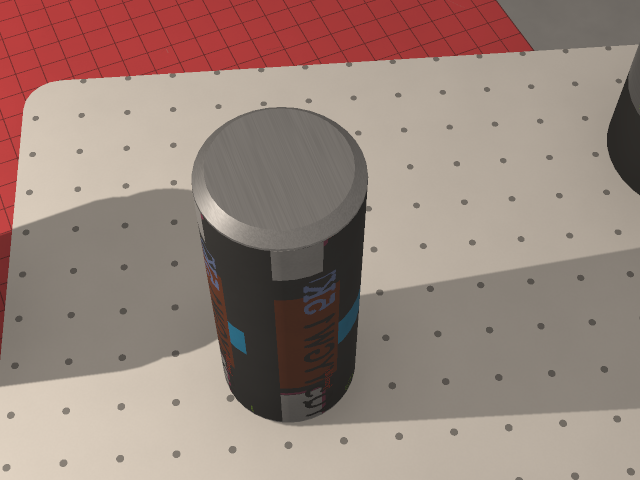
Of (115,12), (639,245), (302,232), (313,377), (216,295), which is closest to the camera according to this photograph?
(302,232)

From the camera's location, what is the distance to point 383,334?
426 mm

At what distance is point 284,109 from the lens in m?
0.318

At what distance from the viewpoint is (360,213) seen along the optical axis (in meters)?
0.307

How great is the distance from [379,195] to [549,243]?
0.078 metres

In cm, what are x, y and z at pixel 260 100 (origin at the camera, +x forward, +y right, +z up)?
(49.5, -2.9, 6.7)

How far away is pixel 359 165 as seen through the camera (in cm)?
30.8

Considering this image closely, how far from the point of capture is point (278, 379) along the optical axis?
368mm

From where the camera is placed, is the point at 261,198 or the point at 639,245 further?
the point at 639,245

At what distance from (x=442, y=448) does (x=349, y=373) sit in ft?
0.153

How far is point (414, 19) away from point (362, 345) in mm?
189

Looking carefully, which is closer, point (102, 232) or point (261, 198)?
point (261, 198)

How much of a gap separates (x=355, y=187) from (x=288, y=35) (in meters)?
0.235

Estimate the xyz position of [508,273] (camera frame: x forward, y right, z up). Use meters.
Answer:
(0.442, 0.081, -0.014)

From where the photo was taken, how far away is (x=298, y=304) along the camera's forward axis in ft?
1.059

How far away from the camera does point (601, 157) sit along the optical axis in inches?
18.75

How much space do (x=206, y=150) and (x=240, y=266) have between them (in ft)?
0.119

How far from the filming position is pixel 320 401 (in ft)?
1.283

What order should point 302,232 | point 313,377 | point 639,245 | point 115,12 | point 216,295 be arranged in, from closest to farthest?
point 302,232
point 216,295
point 313,377
point 639,245
point 115,12

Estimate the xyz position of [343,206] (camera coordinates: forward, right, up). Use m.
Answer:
(0.299, 0.007, 0.010)

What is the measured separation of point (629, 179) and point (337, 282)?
199 millimetres

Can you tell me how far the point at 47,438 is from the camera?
15.79 inches

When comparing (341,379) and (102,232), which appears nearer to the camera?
(341,379)
